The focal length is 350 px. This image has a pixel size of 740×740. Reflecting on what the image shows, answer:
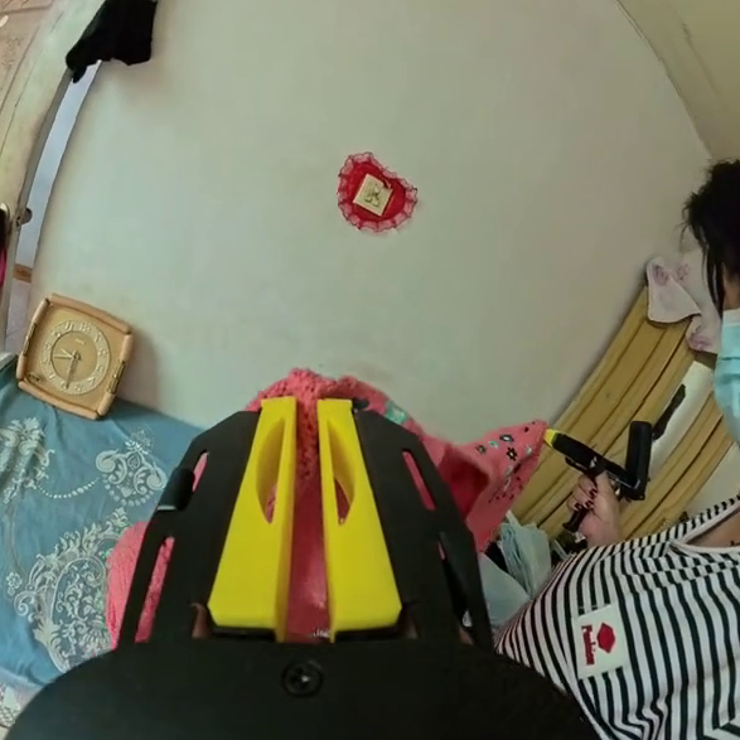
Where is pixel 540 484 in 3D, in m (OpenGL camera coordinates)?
(0.997, -0.619, -1.867)

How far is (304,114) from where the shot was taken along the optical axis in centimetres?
97.7

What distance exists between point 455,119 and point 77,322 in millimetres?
1524

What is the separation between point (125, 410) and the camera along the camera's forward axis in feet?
3.772

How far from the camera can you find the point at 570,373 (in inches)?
72.82

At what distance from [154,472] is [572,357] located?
6.699 feet

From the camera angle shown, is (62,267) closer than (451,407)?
Yes

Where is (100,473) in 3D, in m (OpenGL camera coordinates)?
(-0.841, -0.311, -0.864)

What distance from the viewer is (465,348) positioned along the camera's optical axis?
5.135 feet

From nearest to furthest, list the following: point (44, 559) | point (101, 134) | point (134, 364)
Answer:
1. point (44, 559)
2. point (101, 134)
3. point (134, 364)

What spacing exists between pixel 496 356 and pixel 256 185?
48.61 inches

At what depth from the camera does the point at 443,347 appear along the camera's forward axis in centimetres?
152.8

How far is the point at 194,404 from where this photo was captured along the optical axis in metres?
1.298

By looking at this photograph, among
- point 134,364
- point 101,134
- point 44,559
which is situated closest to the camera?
point 44,559

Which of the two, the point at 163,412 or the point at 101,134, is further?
the point at 163,412

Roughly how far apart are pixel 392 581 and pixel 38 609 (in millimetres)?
959

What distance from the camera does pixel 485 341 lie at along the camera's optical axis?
1.581 meters

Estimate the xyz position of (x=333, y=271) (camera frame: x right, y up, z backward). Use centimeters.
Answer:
(-12.3, 35.3, -124.7)

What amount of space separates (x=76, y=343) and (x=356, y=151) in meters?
1.175

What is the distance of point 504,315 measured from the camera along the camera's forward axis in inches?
61.09

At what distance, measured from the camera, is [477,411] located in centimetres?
176.1

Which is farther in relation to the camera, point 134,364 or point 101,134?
point 134,364

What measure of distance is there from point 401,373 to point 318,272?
56.2 centimetres
